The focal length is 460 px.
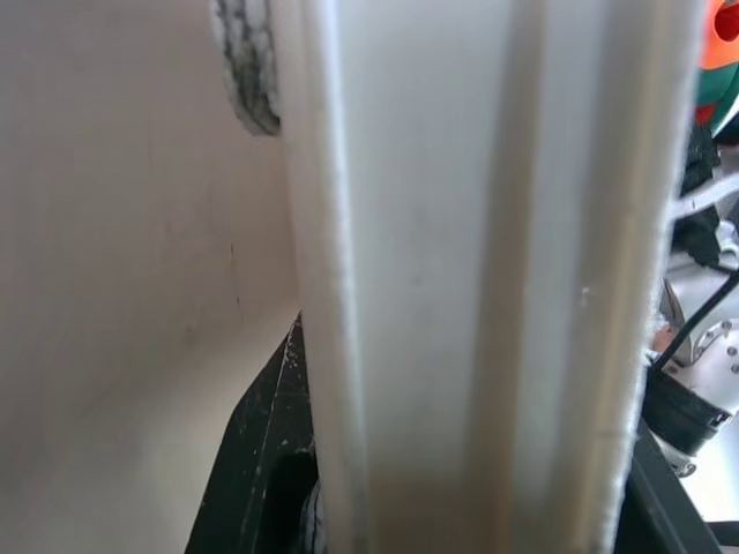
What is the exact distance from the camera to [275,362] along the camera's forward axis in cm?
7.2

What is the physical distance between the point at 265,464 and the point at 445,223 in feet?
0.13

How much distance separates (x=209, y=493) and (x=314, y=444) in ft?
0.05

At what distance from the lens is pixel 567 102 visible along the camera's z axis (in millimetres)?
53

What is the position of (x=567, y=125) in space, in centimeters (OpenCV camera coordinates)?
(2.3, -1.8, 5.3)

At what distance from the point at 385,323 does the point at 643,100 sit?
0.130ft

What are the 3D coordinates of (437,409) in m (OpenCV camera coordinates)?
(0.009, 0.017, 0.058)

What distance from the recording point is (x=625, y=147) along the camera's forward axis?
53 millimetres

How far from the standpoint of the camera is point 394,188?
5.4 centimetres

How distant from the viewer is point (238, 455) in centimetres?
6.2

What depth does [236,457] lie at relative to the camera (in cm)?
6.2

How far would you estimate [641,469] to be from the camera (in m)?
0.07

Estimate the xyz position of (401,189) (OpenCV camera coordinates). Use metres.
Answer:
(0.004, -0.010, 0.054)

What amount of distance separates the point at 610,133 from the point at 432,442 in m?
0.04

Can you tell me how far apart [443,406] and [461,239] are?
0.02 m

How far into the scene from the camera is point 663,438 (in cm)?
30.7

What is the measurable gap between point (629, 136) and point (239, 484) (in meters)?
0.07

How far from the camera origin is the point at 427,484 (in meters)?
0.06
